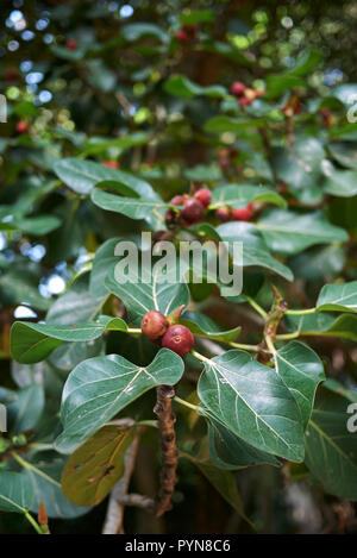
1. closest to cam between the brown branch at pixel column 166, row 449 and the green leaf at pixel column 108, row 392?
green leaf
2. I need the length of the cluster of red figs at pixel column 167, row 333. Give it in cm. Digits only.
3.1
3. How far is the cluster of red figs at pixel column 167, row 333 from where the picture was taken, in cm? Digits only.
42.8
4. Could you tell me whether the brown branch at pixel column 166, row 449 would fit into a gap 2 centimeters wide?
Yep
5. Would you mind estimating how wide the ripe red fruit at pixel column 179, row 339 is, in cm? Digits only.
1.6
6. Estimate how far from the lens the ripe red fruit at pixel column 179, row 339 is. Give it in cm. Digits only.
42.2
